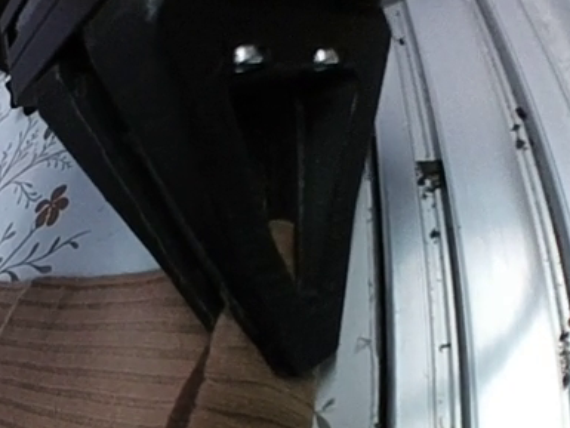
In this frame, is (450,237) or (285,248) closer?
(285,248)

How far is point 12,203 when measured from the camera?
0.625 ft

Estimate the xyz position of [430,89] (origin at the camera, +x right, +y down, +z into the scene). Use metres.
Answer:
(0.046, -0.039, 0.152)

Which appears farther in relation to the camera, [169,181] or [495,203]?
[495,203]

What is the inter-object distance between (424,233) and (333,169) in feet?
0.128

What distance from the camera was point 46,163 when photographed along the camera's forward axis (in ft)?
0.644

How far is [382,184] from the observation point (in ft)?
0.458

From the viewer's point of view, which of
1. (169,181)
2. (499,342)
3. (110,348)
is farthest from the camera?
(110,348)

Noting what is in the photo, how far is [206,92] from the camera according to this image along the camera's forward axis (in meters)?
0.074

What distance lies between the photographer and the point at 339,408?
0.111m

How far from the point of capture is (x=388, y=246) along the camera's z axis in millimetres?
129

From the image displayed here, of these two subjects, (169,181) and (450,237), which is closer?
(169,181)

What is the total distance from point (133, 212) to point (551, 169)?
10.6cm

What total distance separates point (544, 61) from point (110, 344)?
15.7cm

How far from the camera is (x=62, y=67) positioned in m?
0.090

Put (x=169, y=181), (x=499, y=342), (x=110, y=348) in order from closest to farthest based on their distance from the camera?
(x=169, y=181) → (x=499, y=342) → (x=110, y=348)

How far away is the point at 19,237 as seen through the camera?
17.7 centimetres

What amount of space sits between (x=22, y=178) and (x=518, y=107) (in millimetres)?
192

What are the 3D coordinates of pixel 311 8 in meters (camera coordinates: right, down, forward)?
(0.006, -0.038, 0.088)

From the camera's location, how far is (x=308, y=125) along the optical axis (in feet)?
0.347

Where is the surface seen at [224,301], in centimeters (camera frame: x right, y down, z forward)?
(-1.2, 1.8, 10.0)

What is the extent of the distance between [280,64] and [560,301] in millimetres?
83

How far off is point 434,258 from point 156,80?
83 millimetres
